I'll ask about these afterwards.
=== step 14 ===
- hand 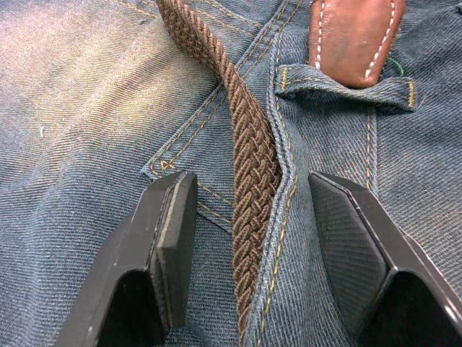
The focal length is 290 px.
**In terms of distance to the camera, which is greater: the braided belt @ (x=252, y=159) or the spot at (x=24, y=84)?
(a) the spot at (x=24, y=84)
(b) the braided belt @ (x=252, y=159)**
(a)

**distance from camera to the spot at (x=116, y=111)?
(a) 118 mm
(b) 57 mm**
(a)

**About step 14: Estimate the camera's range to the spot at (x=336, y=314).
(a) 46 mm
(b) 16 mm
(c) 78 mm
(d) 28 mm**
(c)

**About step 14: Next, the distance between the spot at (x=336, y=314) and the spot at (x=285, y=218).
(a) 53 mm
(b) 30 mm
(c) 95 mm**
(b)

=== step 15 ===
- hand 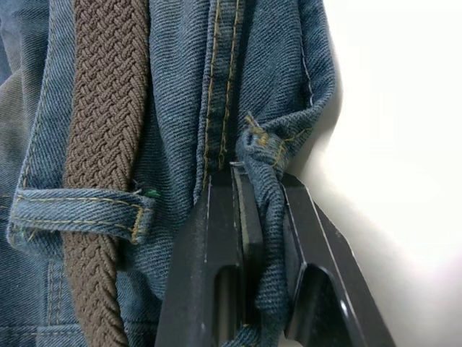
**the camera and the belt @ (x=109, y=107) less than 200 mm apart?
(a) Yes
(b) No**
(a)

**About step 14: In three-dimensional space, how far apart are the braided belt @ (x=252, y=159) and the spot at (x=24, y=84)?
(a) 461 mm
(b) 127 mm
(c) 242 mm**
(b)

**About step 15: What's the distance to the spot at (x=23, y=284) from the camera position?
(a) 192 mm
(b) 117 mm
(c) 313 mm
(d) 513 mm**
(b)

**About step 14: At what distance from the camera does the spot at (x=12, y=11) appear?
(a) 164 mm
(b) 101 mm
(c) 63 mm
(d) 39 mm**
(a)

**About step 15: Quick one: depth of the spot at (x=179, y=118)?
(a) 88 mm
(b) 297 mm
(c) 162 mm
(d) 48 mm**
(a)

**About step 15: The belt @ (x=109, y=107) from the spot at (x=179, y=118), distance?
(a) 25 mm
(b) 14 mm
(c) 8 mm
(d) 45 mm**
(a)

